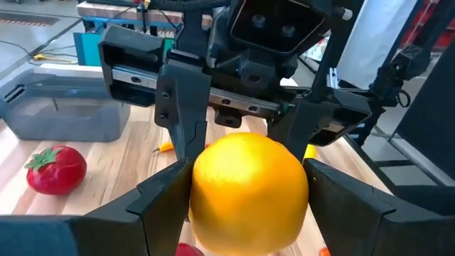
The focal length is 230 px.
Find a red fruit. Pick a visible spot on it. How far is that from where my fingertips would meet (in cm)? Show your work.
Where the fingertips would meet: pixel (250, 170), depth ≈ 11.0 cm
Red fruit: pixel (57, 166), depth ≈ 30.4 cm
Ahead = object depth − fingertip depth = 30.4 − 11.0 = 19.4 cm
Right of the fingertips ≈ -23.8 cm
Down from the fingertips ≈ 3.0 cm
Total distance = √(ahead² + right² + down²) = √(19.4² + (-23.8)² + 3.0²) = 30.9 cm
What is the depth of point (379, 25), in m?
2.130
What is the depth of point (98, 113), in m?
0.391
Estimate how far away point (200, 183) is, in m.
0.090
